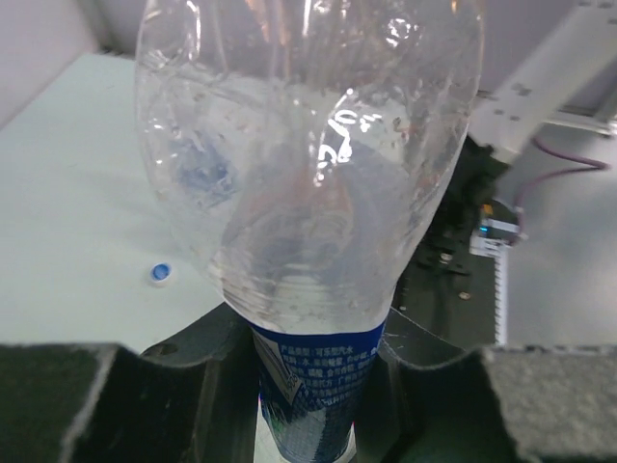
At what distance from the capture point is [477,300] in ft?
1.583

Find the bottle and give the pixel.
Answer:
(308,174)

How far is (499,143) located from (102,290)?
524 millimetres

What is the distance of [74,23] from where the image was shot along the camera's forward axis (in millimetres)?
776

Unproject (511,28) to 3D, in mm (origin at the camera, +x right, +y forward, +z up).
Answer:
(331, 618, 342)

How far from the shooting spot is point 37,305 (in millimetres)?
486

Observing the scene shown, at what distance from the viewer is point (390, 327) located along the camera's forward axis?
0.091 m

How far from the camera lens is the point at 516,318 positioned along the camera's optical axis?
0.472m

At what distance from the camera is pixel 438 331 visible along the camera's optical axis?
0.462m

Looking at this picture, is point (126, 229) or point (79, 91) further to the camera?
point (79, 91)

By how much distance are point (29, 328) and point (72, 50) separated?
0.612 m

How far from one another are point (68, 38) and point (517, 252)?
93.3 cm

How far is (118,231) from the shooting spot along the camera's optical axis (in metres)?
0.548

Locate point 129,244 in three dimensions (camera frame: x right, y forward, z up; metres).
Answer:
(-0.261, 0.536, -0.014)

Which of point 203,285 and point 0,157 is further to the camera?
point 0,157

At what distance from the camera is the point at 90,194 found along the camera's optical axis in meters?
0.587

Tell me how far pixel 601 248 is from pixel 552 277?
9.7 centimetres

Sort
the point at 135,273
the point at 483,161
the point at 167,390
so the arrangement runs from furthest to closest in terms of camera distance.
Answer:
the point at 135,273
the point at 483,161
the point at 167,390
